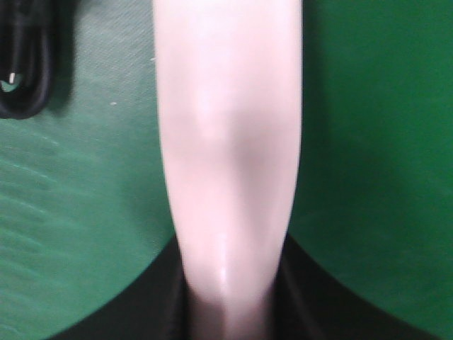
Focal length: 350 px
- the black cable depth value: 154 millimeters
